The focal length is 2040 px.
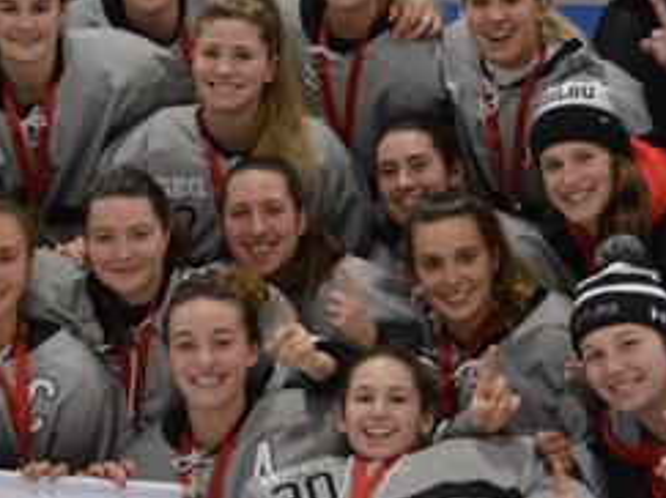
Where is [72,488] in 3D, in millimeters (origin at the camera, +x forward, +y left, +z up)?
(3640, 468, -432)

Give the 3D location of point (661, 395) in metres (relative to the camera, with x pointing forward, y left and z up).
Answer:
(3.64, -0.58, -0.26)

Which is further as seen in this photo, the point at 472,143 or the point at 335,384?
the point at 472,143

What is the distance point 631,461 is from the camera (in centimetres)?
373

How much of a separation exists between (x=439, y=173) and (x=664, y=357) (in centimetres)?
93

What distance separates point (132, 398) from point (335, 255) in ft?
1.74

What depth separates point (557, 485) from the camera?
3.55 metres

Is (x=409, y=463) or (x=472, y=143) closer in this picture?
(x=409, y=463)

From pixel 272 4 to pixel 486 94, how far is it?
528 mm

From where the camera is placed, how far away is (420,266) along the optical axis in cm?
398

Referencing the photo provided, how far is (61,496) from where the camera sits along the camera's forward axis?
143 inches

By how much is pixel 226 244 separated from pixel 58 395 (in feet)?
2.07

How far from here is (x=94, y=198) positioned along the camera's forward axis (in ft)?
13.4

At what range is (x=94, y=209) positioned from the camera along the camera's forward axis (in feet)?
13.3

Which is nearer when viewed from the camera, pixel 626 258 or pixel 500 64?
pixel 626 258

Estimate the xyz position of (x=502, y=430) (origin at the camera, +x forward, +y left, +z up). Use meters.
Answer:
(3.74, -0.31, -0.33)

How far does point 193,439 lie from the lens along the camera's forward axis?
12.8 feet

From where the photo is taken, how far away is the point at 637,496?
372 centimetres

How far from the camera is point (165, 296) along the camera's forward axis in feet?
13.6

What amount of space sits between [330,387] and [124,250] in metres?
0.51

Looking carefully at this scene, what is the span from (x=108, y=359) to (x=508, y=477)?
2.89 feet
